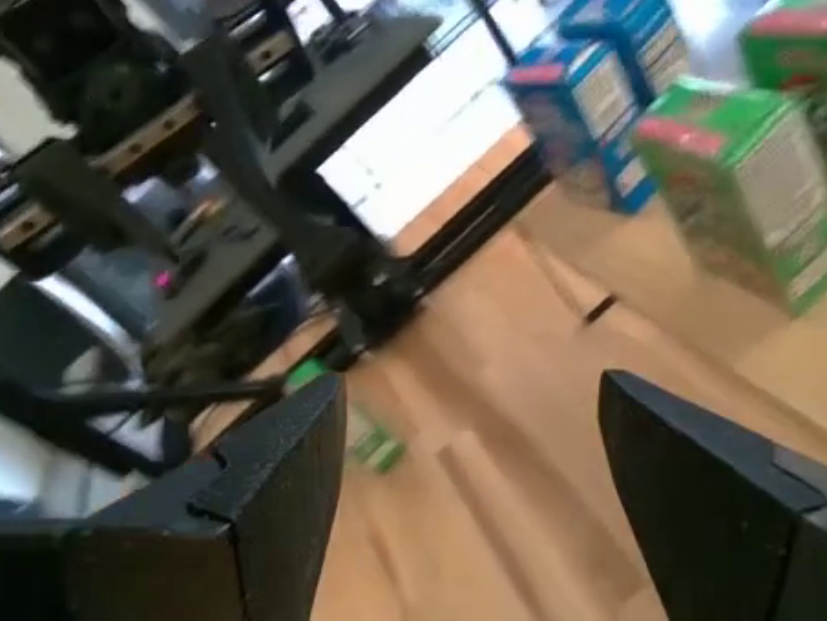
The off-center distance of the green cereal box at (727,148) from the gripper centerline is 0.119 m right.
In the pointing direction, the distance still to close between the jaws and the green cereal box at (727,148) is 0.162 m.
